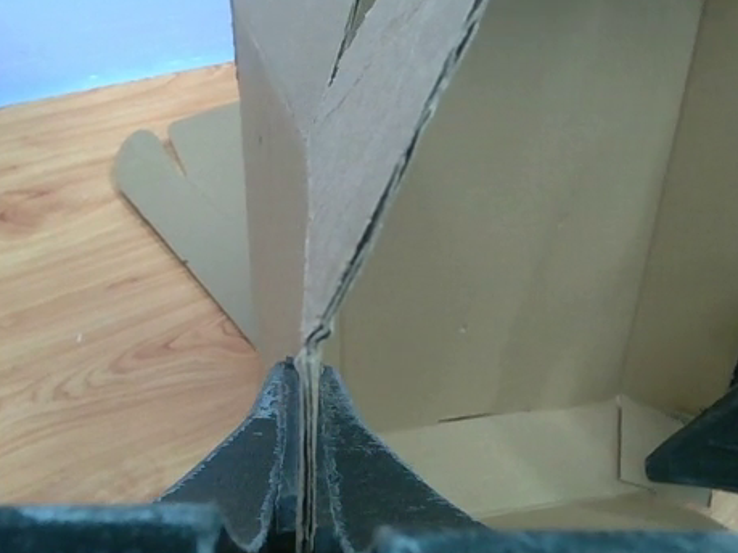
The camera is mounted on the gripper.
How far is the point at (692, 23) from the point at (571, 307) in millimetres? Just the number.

165

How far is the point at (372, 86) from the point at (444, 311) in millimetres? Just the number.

285

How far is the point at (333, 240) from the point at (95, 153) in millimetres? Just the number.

523

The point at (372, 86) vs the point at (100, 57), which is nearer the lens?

point at (372, 86)

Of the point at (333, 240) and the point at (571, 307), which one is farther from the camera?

point at (571, 307)

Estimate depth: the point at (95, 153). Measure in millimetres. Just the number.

583

